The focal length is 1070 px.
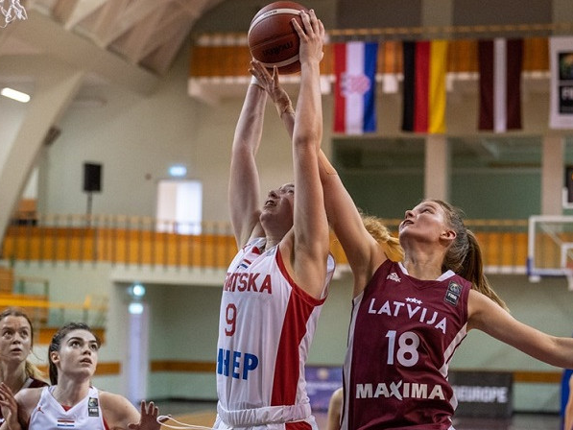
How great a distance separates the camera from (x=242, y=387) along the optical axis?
3.73m

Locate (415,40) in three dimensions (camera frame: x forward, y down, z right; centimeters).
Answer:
(2135, -349, 257)

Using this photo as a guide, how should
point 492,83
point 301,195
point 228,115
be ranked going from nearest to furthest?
point 301,195, point 492,83, point 228,115

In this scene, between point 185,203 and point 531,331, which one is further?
point 185,203

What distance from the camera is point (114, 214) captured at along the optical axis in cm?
2469

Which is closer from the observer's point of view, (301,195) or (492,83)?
(301,195)

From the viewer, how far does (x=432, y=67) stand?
20707 mm

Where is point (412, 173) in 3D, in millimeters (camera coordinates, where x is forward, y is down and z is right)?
(27835, -1090, 3281)

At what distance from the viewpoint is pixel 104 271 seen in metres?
22.3

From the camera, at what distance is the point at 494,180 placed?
27.5m

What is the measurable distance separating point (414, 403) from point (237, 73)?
1916cm

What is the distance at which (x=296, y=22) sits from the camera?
13.0 ft

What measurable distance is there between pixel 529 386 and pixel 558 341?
20.0 meters

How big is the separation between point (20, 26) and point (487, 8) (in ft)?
34.2

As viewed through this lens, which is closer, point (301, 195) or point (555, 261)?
point (301, 195)

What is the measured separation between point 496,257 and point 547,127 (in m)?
3.29

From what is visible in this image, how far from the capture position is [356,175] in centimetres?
2781

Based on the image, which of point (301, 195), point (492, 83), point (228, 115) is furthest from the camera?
point (228, 115)

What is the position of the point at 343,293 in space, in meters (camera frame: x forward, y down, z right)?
(23.87, 1.75, 1.27)

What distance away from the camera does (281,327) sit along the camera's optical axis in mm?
3725

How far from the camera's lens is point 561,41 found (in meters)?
20.3

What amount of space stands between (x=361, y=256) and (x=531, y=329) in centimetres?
64

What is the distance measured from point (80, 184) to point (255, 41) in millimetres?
21052
